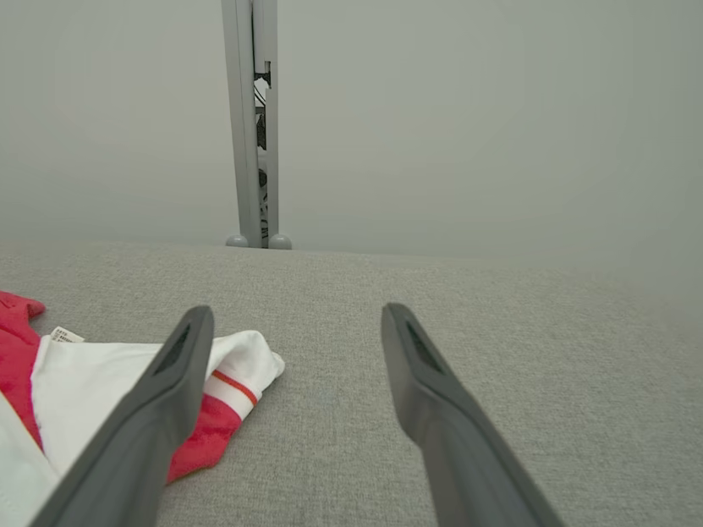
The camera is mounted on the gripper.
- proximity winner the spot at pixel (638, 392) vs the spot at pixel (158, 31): spot at pixel (638, 392)
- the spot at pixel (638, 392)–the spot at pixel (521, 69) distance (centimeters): 46.9
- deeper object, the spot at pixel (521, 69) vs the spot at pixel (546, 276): spot at pixel (521, 69)
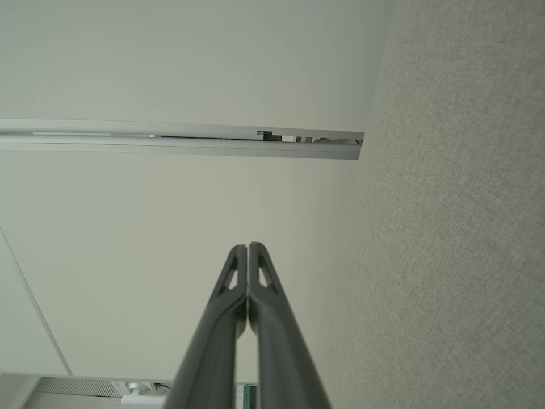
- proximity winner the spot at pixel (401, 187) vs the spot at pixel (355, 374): spot at pixel (401, 187)
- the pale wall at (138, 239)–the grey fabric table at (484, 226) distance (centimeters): 74.7
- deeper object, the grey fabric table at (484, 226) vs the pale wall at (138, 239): pale wall
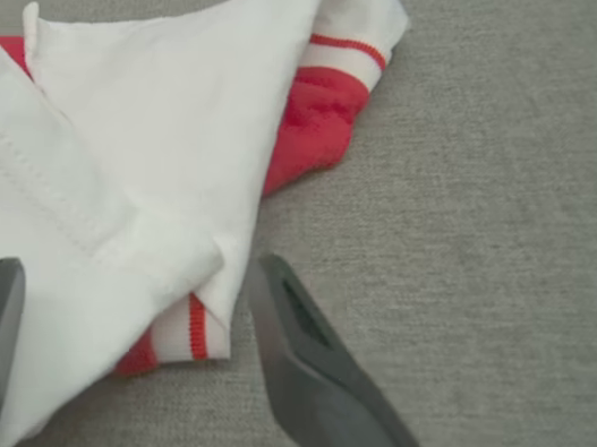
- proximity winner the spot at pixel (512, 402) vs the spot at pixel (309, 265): spot at pixel (512, 402)
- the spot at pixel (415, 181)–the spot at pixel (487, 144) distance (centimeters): 2.5
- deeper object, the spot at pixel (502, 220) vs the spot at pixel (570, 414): spot at pixel (502, 220)
